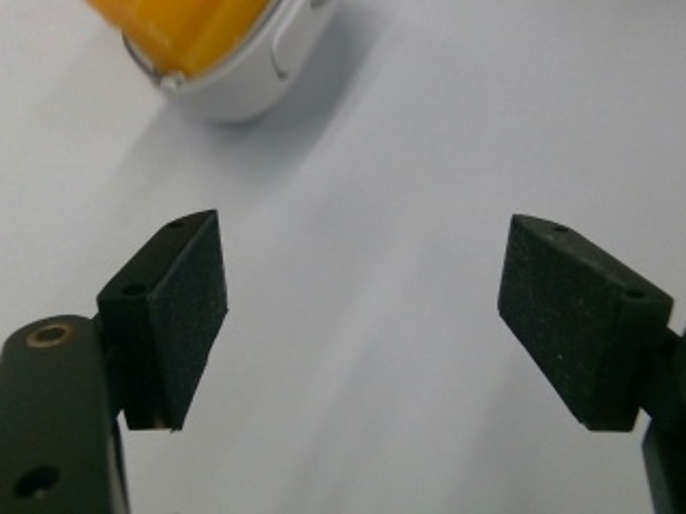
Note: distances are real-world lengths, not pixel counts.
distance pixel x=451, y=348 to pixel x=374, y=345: 0.035 m
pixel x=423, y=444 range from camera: 0.198 m
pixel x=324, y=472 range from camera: 0.197 m
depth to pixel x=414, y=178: 0.236 m
